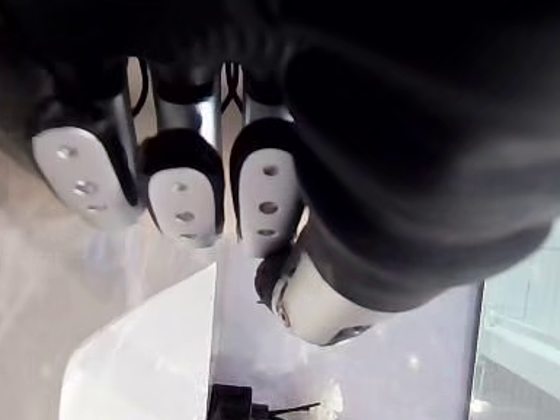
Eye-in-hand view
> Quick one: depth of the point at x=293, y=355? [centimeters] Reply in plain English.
In camera coordinates, the point at x=293, y=355 has a depth of 53.2 centimeters.
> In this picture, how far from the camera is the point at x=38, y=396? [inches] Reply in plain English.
Measured from the camera, the point at x=38, y=396 is 4.5 inches away.
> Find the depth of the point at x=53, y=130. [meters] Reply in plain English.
In this image, the depth of the point at x=53, y=130 is roughly 0.085 meters.
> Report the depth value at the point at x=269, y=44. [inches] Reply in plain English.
In this image, the depth of the point at x=269, y=44 is roughly 2.7 inches.
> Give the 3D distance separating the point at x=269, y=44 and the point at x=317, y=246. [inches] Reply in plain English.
The 3D distance between the point at x=269, y=44 and the point at x=317, y=246 comes to 1.5 inches.
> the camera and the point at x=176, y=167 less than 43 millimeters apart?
no
